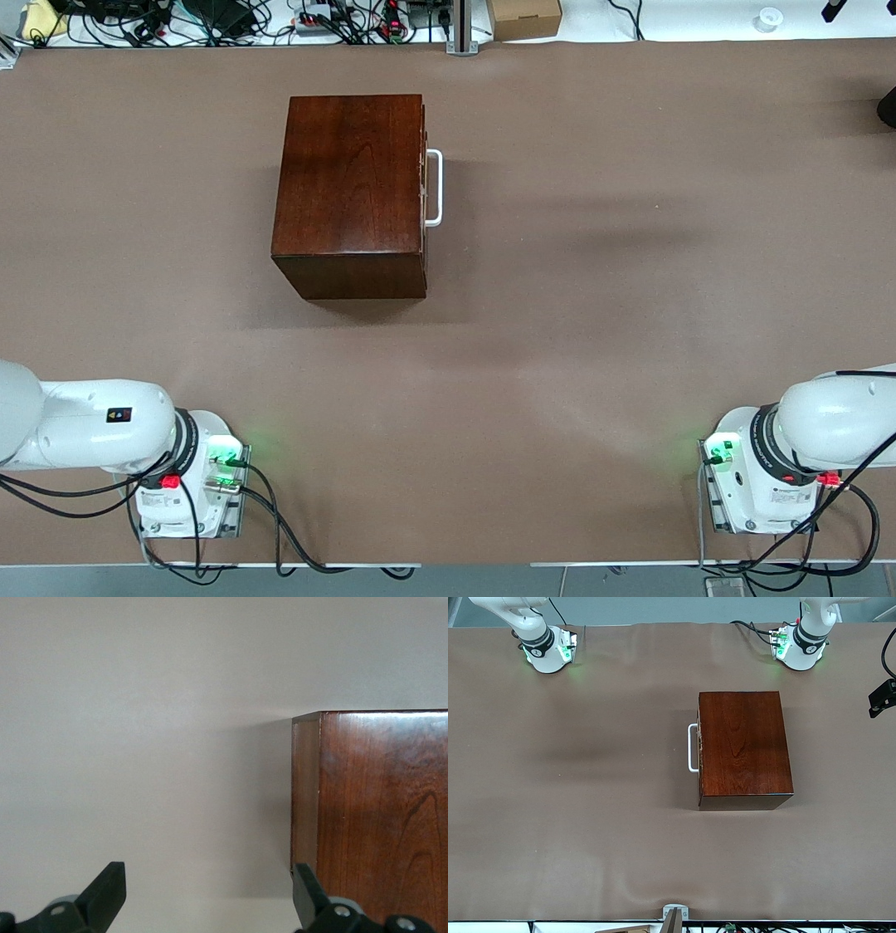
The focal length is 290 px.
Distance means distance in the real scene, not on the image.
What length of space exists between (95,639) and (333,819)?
0.583 metres

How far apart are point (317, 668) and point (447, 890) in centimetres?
44.5

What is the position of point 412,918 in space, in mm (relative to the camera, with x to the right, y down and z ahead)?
(68, 56, 101)

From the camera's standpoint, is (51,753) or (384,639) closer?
(384,639)

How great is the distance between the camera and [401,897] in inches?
16.43

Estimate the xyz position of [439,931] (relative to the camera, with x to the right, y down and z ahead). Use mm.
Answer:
(323, 251, 421)

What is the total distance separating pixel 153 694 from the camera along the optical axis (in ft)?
2.010

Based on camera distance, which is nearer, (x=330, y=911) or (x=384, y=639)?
(x=330, y=911)

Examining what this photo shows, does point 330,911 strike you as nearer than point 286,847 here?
Yes

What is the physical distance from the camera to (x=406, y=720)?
388 mm

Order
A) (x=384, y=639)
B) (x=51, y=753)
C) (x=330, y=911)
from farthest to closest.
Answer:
(x=51, y=753) > (x=384, y=639) > (x=330, y=911)

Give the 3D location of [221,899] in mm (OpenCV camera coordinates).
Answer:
(-4, 312, 657)

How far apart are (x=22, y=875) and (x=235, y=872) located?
1.655ft

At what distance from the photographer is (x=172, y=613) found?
1.941 feet

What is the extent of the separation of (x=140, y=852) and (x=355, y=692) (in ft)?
1.924

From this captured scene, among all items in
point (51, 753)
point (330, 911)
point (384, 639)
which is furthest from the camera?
point (51, 753)

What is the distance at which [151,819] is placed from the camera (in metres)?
0.643

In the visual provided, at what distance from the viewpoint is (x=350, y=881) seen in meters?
0.418

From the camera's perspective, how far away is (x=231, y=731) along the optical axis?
614 mm

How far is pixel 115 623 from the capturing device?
60.0cm

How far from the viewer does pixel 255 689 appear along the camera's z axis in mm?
601

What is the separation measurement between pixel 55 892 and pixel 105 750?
0.367m

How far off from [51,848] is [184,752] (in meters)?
0.389
